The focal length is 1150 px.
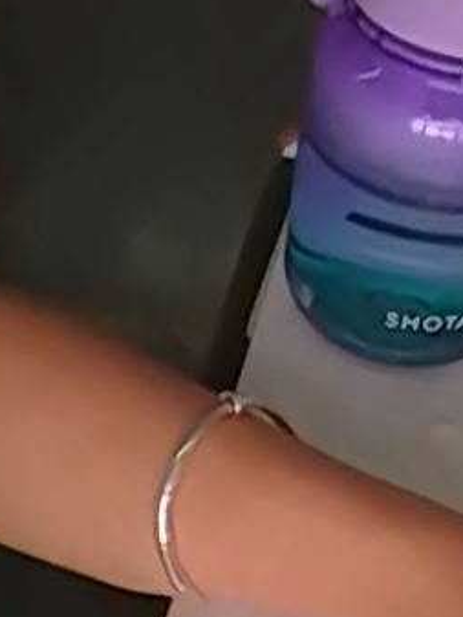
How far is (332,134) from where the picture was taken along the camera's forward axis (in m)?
0.369

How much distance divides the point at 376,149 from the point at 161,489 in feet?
0.426

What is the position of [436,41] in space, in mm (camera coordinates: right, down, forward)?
(56, -73, 326)

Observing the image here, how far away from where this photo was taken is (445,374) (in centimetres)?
40.2

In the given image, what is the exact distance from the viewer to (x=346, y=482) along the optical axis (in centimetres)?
30.1

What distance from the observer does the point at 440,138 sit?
1.201 ft

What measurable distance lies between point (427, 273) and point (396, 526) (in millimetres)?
154

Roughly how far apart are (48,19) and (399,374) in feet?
1.531

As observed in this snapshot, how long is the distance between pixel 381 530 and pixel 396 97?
137 millimetres

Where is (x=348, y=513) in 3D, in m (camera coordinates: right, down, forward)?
(0.031, 0.053, 0.296)

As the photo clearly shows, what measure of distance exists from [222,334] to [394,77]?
128mm

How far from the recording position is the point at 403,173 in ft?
1.196

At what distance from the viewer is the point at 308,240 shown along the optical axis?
1.346 feet

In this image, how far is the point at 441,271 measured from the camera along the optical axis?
1.380ft

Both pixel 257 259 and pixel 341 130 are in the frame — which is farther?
pixel 257 259

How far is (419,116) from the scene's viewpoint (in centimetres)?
36.3

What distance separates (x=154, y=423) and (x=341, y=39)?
130 mm

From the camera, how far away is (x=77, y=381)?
1.099 feet

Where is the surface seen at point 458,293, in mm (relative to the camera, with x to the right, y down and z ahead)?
(83, -5, 422)
